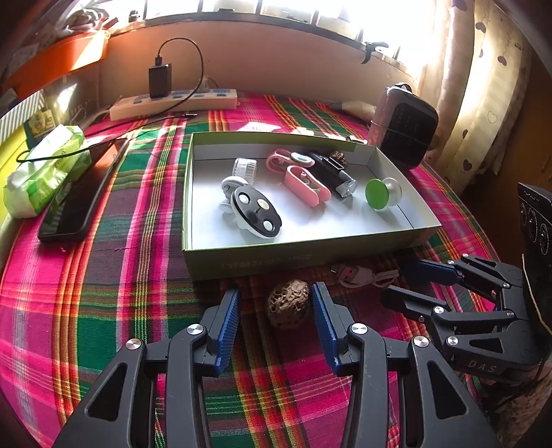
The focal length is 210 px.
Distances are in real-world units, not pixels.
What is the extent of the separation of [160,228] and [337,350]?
15.0 cm

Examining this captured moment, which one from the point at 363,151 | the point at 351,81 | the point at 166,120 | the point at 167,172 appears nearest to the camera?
the point at 167,172

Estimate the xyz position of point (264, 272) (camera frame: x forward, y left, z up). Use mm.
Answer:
(144, 8, -26)

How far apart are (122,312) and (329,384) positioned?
14.2 centimetres

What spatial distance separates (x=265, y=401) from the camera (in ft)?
0.309

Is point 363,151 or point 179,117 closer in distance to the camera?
point 363,151

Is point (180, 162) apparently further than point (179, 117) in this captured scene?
No

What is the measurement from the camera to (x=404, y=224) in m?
0.216

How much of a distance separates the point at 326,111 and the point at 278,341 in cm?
50.3

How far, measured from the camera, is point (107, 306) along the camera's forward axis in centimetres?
10.5

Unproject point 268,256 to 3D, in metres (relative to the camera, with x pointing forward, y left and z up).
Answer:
(0.128, 0.005, -0.014)

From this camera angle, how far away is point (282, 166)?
216mm

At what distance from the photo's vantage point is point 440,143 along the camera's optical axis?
377mm

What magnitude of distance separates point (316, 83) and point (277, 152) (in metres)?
0.404

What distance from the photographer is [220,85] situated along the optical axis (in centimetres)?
41.1

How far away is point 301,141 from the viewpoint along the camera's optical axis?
228mm

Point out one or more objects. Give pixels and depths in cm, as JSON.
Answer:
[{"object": "plaid cloth", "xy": [104, 276], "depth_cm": 11.7}, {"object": "box", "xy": [262, 255], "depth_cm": 12.4}, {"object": "walnut", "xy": [288, 304], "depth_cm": 11.1}]

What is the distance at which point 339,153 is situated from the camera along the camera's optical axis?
234 mm
